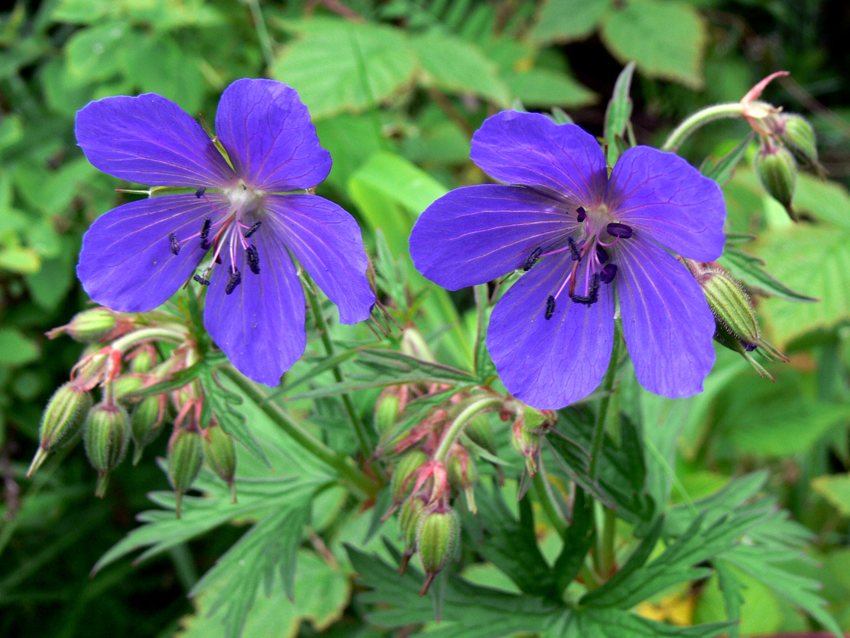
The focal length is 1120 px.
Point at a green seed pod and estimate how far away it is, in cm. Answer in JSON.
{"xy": [105, 441], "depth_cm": 15.2}
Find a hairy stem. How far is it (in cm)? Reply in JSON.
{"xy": [338, 377], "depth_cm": 16.4}
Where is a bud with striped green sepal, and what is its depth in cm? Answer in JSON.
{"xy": [732, 313], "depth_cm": 13.6}
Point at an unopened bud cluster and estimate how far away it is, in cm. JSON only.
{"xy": [446, 460], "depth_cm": 14.9}
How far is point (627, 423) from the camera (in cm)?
17.3
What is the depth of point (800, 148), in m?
0.155
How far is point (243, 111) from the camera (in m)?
0.135
